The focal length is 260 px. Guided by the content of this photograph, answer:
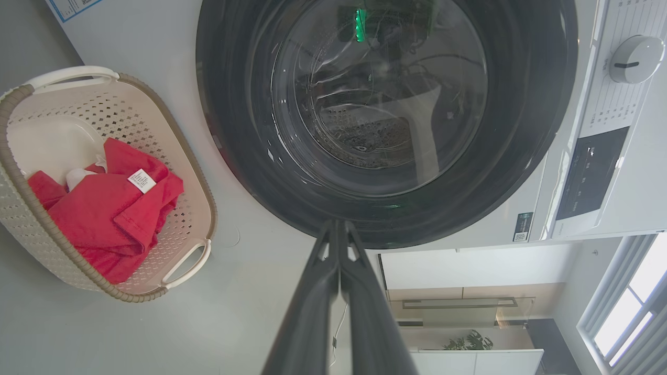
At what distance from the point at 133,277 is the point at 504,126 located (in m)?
0.553

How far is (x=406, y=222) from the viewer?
14.48 inches

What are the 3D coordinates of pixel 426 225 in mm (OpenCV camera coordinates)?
(134, 55, 363)

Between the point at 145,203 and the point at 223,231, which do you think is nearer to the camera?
the point at 145,203

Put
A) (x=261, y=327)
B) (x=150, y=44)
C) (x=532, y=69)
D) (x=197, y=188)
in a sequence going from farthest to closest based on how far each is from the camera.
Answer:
(x=261, y=327) → (x=197, y=188) → (x=150, y=44) → (x=532, y=69)

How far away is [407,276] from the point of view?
137.27 inches

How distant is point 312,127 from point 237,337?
59.8 cm

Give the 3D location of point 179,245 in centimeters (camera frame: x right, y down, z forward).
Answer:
(-25.9, 9.8, 42.7)

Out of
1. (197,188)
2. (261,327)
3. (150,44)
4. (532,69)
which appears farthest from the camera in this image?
(261,327)

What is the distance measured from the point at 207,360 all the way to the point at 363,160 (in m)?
0.563

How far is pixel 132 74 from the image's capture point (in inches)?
14.85

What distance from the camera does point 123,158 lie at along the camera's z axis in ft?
1.225

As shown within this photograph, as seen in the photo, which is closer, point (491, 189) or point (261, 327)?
point (491, 189)

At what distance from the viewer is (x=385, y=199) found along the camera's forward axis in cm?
38.1

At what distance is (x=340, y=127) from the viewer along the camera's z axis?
0.418 m

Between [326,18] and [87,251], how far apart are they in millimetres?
450

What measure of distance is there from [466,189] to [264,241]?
1.263 ft

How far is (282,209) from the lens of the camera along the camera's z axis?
38.2cm

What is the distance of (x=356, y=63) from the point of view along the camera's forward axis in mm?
376

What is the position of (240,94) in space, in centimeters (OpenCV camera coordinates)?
(-12.1, -12.2, 34.3)

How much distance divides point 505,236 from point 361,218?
25.2 cm

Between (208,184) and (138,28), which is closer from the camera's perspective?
(138,28)

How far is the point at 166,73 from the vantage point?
1.215ft
